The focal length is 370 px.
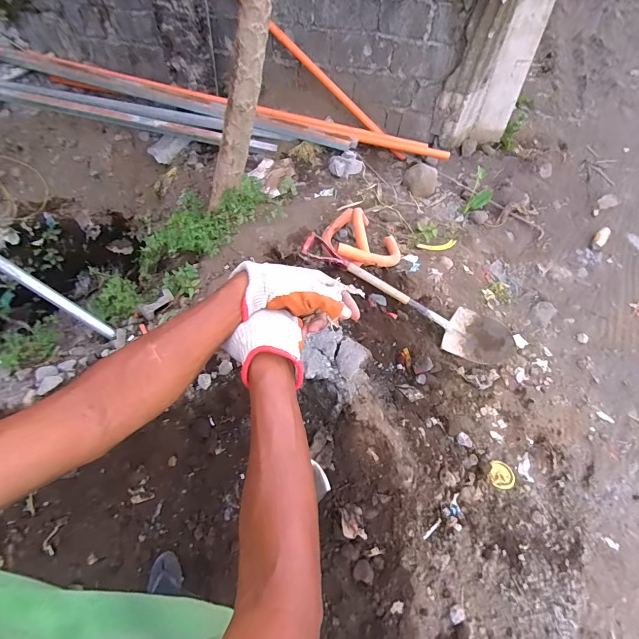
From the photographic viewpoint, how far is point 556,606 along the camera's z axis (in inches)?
44.83

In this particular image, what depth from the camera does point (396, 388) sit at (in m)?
1.403

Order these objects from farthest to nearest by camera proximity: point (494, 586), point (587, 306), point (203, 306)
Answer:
1. point (587, 306)
2. point (494, 586)
3. point (203, 306)

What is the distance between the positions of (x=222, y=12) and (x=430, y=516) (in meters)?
2.865

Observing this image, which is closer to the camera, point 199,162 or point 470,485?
point 470,485

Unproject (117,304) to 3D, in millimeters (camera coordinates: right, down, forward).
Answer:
(-890, -64, 1619)

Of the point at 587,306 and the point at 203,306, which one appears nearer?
the point at 203,306

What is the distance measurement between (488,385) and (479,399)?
0.088 m

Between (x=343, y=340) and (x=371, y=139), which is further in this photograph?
(x=371, y=139)

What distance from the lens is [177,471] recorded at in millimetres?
1269

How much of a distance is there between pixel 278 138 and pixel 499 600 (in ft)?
8.526

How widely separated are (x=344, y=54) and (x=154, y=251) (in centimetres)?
173.8

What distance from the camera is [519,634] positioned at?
1090 millimetres

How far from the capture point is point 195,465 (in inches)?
49.43

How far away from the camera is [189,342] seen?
15.70 inches

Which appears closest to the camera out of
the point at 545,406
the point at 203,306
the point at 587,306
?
the point at 203,306

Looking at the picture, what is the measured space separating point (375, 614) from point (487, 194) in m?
2.101

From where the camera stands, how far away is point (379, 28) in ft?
7.201

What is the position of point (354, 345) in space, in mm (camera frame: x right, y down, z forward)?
(119, 88, 1243)

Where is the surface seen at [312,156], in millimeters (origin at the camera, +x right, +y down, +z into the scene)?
(-47, -1069, 2401)

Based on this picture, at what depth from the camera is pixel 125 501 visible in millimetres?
1274

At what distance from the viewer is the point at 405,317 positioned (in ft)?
5.329

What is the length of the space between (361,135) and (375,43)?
517mm
